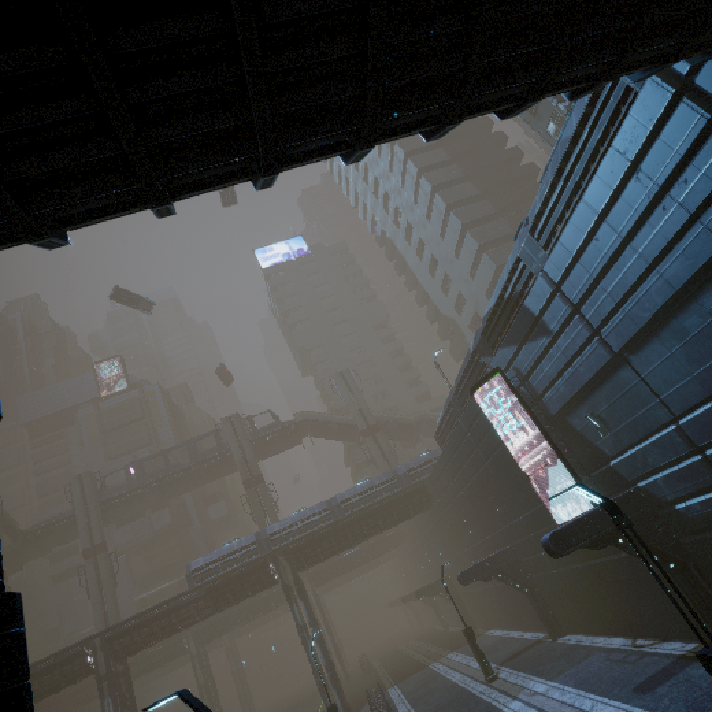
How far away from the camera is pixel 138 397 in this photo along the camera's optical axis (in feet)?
221

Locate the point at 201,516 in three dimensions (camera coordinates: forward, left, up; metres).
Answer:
(60.22, 21.63, -22.77)

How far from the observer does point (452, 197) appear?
45.5 m

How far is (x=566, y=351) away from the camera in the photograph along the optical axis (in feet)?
47.9

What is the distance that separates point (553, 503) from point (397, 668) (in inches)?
1190

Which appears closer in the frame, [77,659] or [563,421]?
[563,421]

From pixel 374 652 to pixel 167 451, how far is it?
4254cm

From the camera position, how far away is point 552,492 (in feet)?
61.1

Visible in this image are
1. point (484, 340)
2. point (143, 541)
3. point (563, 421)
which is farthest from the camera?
point (143, 541)

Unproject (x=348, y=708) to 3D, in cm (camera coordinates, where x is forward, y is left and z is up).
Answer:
(2966, 52, -2541)

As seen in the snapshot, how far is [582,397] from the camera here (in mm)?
14923

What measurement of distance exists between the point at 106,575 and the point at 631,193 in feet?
163

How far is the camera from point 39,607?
202 feet

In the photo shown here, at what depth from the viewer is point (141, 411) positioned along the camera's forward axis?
6502cm

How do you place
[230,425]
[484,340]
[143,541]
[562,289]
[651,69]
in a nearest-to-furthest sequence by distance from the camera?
[651,69] → [562,289] → [484,340] → [230,425] → [143,541]

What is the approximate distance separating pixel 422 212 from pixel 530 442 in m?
36.8

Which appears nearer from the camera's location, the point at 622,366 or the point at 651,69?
the point at 651,69

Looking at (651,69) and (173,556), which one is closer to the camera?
(651,69)

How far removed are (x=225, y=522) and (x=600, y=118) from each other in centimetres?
6284

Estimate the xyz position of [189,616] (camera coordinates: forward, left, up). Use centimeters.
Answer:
(3065, 1211, -1907)

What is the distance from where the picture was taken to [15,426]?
76613 mm

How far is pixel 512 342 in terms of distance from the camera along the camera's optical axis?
681 inches

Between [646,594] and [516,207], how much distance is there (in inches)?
1559
